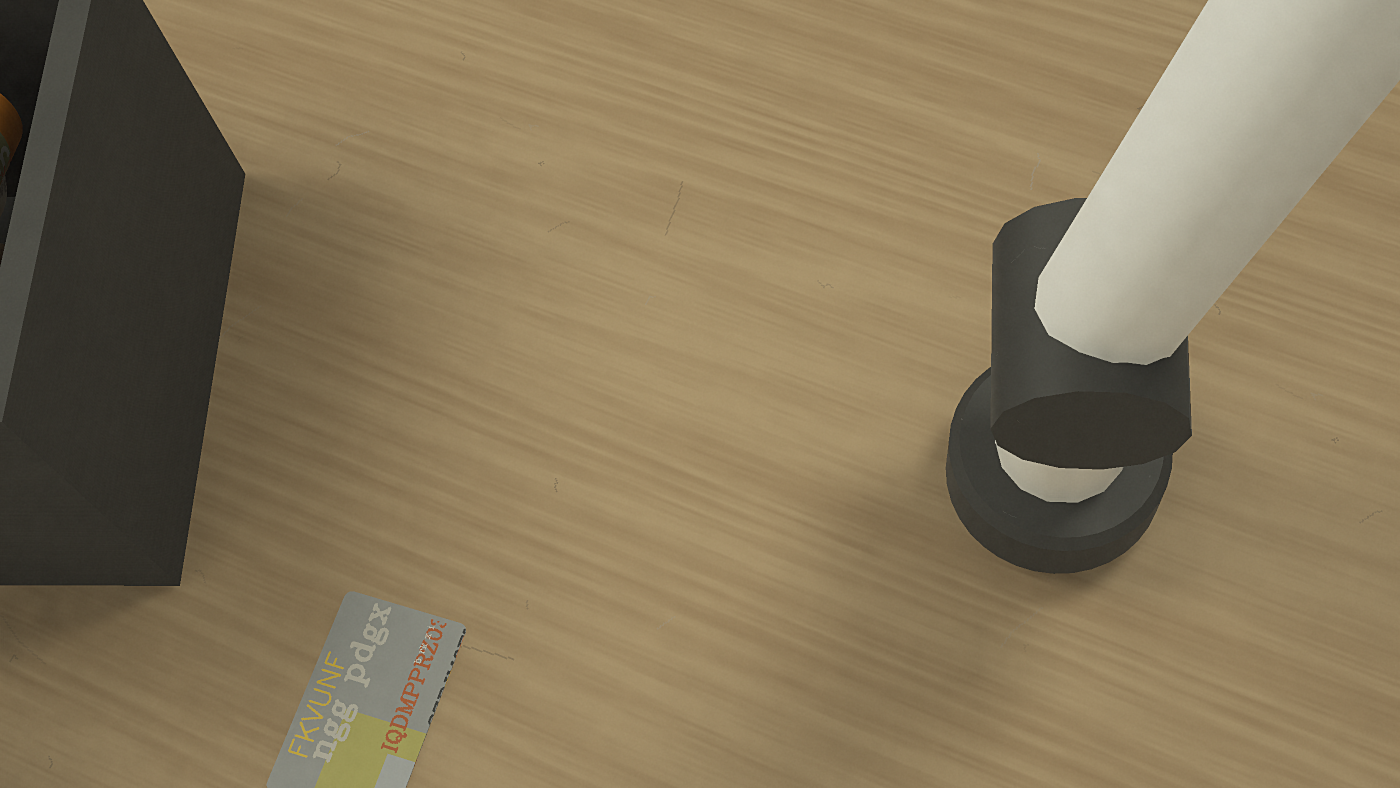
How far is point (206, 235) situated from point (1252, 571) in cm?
46.1

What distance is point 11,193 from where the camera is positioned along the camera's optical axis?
0.82 meters

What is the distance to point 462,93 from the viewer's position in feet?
2.73

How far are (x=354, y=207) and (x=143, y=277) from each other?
0.426 feet

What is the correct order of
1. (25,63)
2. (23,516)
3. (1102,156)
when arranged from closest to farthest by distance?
(23,516)
(25,63)
(1102,156)

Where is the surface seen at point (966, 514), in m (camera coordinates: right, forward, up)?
(0.106, 0.707, -0.048)

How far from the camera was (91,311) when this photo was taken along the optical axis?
25.81 inches

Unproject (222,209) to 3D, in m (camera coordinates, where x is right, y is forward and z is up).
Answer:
(-0.213, 0.793, 0.082)

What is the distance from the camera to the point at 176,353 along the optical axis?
2.420 feet

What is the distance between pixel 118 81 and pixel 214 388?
0.15 metres

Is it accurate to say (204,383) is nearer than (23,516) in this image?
No

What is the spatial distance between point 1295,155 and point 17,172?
579 mm

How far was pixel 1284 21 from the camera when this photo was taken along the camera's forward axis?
41.9 centimetres

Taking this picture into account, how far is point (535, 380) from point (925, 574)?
7.35 inches

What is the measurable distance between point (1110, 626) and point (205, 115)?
0.44 m

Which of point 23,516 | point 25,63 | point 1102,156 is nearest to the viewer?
point 23,516

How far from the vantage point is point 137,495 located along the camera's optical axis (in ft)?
2.29

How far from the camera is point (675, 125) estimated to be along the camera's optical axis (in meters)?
0.81

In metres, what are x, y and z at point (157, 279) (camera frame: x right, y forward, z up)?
(-0.219, 0.718, 0.046)

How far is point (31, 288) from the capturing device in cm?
60.8

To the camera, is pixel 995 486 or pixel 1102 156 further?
pixel 1102 156

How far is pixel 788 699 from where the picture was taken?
699 millimetres

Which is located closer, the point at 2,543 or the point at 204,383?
the point at 2,543
